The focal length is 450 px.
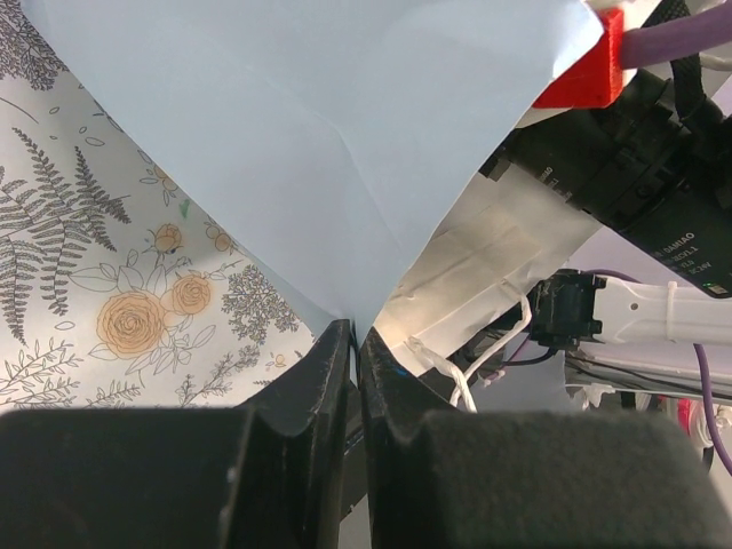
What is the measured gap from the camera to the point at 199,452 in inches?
1.27

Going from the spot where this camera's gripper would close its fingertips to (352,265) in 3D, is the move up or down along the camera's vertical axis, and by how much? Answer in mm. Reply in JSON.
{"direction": "up", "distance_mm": 22}

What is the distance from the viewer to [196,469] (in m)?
0.032

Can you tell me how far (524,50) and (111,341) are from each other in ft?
0.854

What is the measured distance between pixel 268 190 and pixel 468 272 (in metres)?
0.110

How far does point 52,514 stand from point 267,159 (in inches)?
5.40

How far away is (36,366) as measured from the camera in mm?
237

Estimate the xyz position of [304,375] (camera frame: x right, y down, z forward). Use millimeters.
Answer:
(-11, 21, 96)

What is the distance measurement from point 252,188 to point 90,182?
15.1 centimetres

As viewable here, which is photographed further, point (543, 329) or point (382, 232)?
point (543, 329)

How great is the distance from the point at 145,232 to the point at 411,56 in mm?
217

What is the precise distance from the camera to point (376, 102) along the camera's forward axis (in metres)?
0.128

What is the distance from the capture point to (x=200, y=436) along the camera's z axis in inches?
1.29

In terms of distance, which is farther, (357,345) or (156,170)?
(156,170)

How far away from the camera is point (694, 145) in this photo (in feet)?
0.529

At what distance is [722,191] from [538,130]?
6.5 centimetres

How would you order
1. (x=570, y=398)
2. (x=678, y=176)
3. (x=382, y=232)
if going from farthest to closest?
(x=570, y=398), (x=678, y=176), (x=382, y=232)

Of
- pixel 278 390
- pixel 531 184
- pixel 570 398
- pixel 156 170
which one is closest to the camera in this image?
pixel 278 390

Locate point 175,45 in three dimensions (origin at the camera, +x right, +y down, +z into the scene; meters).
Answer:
(-0.066, -0.084, 0.160)

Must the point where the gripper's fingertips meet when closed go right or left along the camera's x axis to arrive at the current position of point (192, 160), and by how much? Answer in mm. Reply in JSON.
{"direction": "left", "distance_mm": 61}

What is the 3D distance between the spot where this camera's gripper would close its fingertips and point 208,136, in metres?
0.088

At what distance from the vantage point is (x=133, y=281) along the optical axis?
272 millimetres

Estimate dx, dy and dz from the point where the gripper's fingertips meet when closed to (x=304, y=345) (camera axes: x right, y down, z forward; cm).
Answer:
(-4.2, 3.8, 22.2)

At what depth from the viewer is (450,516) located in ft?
0.112

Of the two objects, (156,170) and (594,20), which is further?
(156,170)

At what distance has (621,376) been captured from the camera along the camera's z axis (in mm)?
760

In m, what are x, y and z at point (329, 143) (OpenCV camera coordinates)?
(-0.008, -0.042, 0.140)
